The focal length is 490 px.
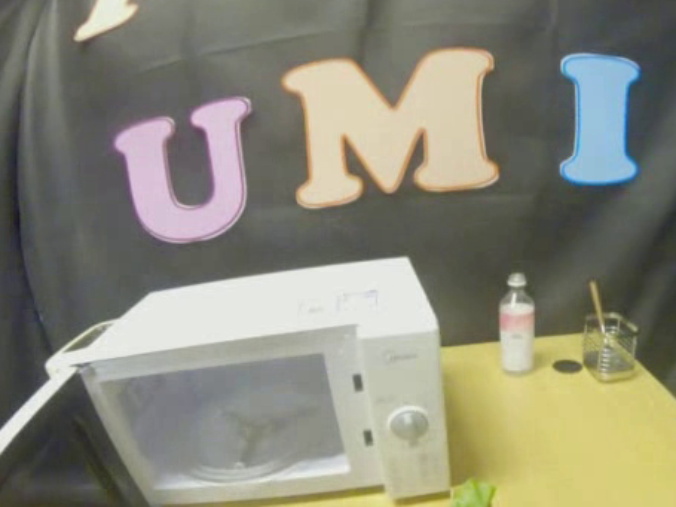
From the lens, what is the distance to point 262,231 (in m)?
0.882

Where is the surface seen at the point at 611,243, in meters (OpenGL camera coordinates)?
(0.518, 0.045, -0.826)

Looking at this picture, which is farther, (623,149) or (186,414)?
(623,149)

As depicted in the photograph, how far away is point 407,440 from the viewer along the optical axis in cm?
46.3

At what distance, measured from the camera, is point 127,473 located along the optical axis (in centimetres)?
51.2

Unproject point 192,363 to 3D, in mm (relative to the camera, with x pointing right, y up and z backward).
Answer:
(-158, -119, -481)

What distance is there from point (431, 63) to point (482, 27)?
122mm

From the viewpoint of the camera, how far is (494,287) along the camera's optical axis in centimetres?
87.6

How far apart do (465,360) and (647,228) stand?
47.2cm

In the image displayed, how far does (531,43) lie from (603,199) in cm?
37.3

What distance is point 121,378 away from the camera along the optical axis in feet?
1.619

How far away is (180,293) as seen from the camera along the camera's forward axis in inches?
28.66

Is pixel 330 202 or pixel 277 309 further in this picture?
pixel 330 202

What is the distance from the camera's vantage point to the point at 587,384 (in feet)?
2.279

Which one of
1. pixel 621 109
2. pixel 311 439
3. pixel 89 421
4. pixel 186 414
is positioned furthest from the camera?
pixel 621 109

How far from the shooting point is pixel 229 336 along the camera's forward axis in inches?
19.07

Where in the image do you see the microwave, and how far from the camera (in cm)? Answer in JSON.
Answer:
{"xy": [280, 396], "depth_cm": 69.4}

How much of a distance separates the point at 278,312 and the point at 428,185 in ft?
1.403
